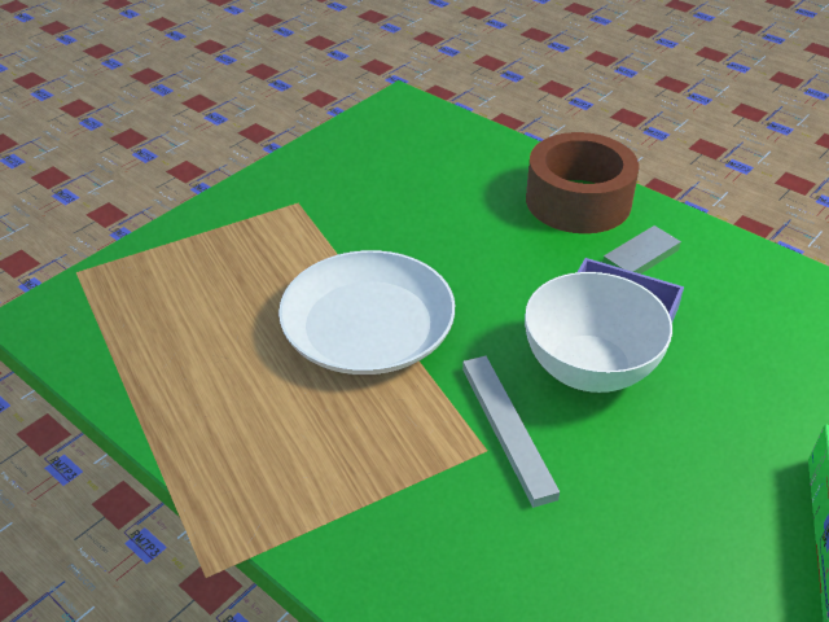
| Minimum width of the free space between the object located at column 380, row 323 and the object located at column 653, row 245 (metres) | 0.156 |
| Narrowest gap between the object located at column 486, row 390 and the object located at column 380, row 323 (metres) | 0.024 |
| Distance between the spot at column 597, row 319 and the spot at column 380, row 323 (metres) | 0.186 |
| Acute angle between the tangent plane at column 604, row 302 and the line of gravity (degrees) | 27 |
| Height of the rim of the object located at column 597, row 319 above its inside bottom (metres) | 0.049 |
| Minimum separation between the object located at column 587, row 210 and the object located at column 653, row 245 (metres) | 0.030 |
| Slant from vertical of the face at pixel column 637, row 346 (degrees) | 42 |
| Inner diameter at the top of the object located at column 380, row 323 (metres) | 0.145 |
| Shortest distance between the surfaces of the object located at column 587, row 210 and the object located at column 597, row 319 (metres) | 0.120 |
